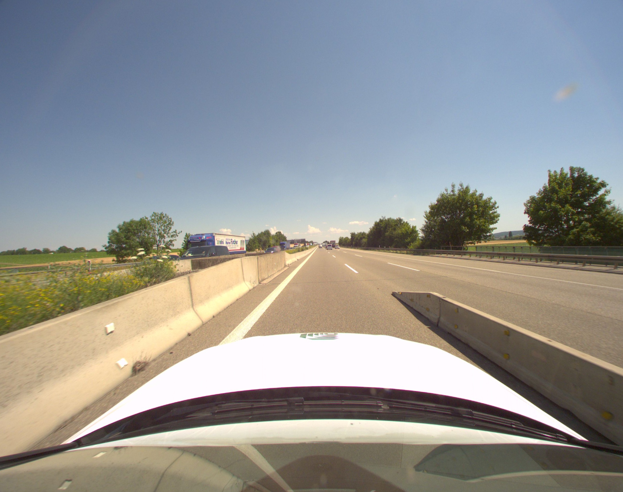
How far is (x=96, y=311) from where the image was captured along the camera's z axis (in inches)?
103

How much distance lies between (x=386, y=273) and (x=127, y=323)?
1117 cm

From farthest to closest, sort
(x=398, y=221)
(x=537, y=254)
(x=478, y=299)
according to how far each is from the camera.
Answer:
(x=398, y=221) → (x=537, y=254) → (x=478, y=299)

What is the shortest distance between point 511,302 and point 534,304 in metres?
0.44

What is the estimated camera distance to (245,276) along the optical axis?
821 cm

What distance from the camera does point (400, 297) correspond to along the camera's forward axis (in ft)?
21.1

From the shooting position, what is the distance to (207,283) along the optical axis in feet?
17.5

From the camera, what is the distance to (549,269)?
12.9 meters

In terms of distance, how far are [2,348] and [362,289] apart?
754cm

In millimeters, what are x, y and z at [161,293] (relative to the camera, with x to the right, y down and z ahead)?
(-2456, 769, 3712)

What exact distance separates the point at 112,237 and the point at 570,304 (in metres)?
43.1

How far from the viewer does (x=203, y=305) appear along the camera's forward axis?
4973mm

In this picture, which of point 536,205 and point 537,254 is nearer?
point 537,254

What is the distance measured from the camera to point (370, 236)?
75.1 meters

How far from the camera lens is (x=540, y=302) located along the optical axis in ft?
19.4

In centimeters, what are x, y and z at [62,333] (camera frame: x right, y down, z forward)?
(-245, 85, 225)

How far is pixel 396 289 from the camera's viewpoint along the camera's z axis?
7.95 metres

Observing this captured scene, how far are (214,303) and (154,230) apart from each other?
134 ft

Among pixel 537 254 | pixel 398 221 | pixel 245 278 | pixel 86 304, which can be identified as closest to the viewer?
pixel 86 304

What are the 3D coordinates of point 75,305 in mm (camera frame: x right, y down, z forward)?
(-3045, 758, 2952)

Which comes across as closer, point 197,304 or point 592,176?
point 197,304

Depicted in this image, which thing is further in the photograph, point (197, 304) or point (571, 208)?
point (571, 208)

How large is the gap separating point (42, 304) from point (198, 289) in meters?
2.35
